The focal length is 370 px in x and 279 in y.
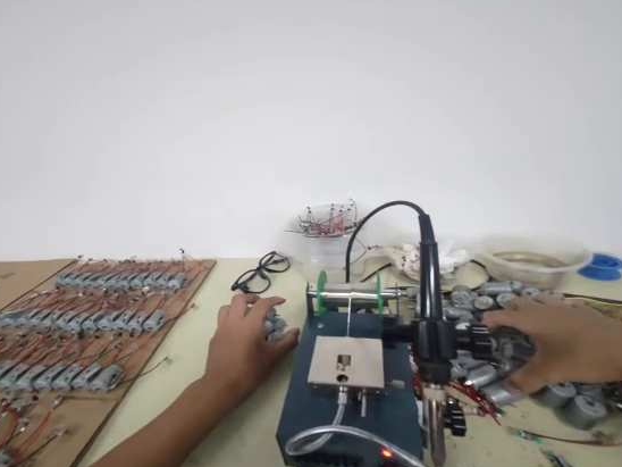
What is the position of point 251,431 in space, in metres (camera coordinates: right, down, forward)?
(-0.061, 0.262, 0.387)

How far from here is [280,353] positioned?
1.457ft

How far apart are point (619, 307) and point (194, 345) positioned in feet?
1.79

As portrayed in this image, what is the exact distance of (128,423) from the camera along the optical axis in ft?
1.34

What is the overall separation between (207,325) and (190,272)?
6.66 inches

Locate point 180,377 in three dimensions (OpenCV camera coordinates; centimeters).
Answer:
(-16.4, 23.8, 47.2)

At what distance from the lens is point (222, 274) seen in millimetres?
690

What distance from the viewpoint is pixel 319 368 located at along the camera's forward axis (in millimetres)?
346

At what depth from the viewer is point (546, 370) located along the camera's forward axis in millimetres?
336

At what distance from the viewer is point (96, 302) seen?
60.3 centimetres

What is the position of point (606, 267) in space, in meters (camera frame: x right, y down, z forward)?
(0.424, 0.063, 0.576)

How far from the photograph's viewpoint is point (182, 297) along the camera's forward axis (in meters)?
0.61

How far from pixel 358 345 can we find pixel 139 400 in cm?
27.7

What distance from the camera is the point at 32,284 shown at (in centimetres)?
70.2

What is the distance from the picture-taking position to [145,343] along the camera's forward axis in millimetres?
505
